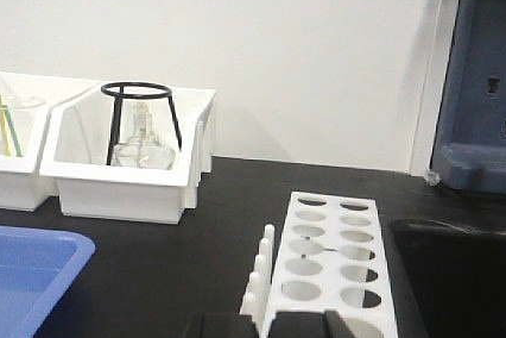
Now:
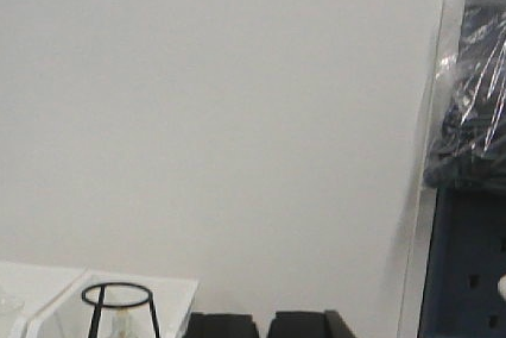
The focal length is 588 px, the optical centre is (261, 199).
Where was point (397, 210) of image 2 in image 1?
[417, 14]
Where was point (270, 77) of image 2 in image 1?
out of view
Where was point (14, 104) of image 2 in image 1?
out of view
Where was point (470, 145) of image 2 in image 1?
out of view
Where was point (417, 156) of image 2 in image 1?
out of view
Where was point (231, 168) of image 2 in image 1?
out of view
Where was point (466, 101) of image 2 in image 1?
out of view
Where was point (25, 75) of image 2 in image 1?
out of view
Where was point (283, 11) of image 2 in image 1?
out of view
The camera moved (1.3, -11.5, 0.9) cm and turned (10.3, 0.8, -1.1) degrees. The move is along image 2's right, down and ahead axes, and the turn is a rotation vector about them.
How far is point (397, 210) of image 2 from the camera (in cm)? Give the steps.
Same point in image 1: (417, 14)
Lens distortion: small
Corrected for the turn = (417, 14) rotated by (-10.3, -0.8, 1.1) degrees = (405, 128)
Parallax in y = 128 - 210 = -82 px
Pixels from centre = 128 - 199 = -71 px
Depth = (focal length * move down - pixels from centre * move ahead) / parallax = (588 * (-11.5) - (-71) * 0.9) / (-82) = (-6762 - (-63.9)) / (-82) = -6698.1 / (-82) = 81.7 cm
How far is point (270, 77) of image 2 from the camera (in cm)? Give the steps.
Same point in image 1: out of view, so can't triangulate
Estimated depth ~ 80.9 cm
